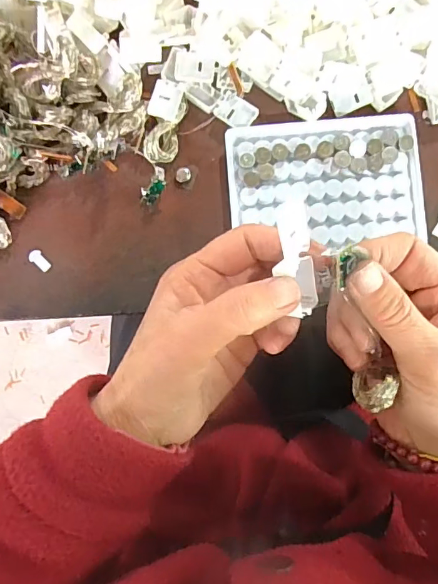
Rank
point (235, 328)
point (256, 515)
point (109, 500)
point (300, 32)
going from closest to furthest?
point (235, 328)
point (109, 500)
point (300, 32)
point (256, 515)

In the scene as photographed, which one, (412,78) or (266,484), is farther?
(266,484)

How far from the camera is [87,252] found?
0.325 meters

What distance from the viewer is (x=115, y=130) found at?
0.317 metres

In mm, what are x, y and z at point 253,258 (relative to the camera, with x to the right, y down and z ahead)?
(18, -17, 228)

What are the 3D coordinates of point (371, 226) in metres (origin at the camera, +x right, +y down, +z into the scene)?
(0.105, -0.045, 0.312)

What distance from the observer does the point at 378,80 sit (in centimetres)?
31.1

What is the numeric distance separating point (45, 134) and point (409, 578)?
0.354m

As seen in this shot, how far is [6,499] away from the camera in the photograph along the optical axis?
215 millimetres

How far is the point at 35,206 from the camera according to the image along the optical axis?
13.00 inches

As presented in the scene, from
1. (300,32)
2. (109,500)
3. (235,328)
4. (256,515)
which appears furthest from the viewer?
(256,515)

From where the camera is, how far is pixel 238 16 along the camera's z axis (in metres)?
0.316

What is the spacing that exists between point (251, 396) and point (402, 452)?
0.658 ft

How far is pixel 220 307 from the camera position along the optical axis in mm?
196

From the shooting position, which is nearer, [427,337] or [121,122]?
[427,337]

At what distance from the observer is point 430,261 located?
219 millimetres

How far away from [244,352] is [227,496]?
0.518 ft

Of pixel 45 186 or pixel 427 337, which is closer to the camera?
pixel 427 337

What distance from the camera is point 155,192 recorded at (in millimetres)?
312

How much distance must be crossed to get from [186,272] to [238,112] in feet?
0.500

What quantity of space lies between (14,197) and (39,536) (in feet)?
0.732

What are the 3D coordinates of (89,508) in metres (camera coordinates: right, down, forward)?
(-0.062, 0.105, 0.218)

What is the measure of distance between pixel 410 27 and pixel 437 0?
2.6 cm
